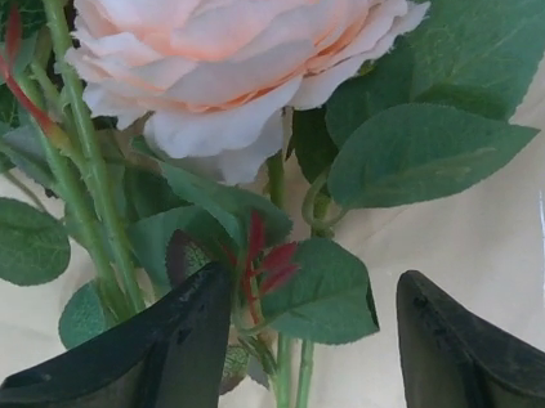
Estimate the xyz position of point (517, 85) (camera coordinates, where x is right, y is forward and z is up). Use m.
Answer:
(0.046, 0.101, 0.022)

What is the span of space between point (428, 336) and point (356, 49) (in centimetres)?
5.2

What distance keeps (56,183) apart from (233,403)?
90 mm

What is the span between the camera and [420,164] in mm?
108

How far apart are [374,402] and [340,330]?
6.0 cm

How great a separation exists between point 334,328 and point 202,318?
3.8cm

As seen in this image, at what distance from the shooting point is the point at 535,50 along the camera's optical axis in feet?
0.324

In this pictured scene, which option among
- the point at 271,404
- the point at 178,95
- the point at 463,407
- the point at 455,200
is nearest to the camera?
the point at 463,407

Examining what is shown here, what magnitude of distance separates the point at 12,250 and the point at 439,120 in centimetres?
10.7

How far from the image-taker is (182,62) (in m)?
0.096

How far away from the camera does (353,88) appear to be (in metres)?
0.111

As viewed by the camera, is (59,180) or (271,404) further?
(271,404)

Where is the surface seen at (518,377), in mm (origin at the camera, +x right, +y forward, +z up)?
(32, 69, -23)

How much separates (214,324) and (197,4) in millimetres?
67

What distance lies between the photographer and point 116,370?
7.9cm

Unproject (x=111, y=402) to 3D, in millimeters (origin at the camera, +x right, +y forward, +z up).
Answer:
(-19, 66, -23)

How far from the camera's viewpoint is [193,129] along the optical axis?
100 mm

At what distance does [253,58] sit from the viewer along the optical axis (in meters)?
0.093

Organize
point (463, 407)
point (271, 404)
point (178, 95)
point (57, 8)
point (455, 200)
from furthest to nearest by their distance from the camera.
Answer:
point (271, 404)
point (455, 200)
point (57, 8)
point (178, 95)
point (463, 407)

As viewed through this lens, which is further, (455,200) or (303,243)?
(455,200)

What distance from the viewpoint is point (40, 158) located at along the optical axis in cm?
14.3

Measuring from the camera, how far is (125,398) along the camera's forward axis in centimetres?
7.0

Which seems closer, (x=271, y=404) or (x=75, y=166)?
(x=75, y=166)
